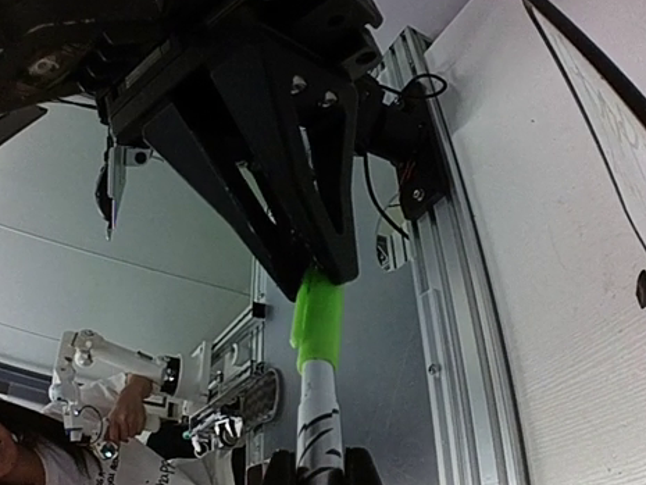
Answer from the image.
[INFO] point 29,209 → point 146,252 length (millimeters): 469
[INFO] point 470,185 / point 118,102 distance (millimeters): 412
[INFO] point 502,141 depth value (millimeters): 463
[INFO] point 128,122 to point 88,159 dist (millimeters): 1327
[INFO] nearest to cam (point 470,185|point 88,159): point 470,185
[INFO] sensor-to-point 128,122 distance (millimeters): 153
